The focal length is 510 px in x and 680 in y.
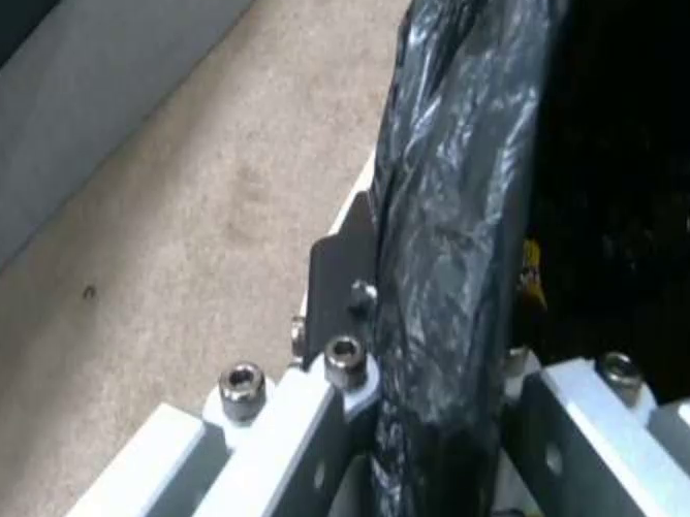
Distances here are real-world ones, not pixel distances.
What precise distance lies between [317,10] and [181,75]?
0.658 feet

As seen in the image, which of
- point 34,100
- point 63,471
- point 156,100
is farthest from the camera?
point 156,100

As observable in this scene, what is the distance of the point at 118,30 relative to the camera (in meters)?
0.577

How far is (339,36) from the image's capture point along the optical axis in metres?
0.659

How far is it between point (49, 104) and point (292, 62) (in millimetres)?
293

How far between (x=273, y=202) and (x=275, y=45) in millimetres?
213

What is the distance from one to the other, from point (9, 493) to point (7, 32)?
1.072 feet

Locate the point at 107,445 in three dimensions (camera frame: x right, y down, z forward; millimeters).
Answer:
(-219, 129, 459)

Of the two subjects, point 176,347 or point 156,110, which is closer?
point 176,347

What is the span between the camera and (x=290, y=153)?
0.581 metres

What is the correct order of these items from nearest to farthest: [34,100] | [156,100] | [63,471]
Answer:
[63,471], [34,100], [156,100]

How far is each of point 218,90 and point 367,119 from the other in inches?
8.39

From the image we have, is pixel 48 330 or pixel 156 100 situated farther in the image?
pixel 156 100

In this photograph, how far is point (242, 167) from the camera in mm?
586

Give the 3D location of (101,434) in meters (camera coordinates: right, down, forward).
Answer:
(-0.227, 0.124, 0.464)

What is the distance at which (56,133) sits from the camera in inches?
22.40

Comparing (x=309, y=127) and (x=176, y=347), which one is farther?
(x=309, y=127)

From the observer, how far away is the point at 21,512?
44.5 centimetres

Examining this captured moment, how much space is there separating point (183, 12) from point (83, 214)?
231 millimetres

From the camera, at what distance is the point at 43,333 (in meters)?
0.531

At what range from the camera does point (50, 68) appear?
531 mm

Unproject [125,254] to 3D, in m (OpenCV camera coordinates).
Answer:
(-0.248, -0.004, 0.560)

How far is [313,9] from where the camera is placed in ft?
2.286
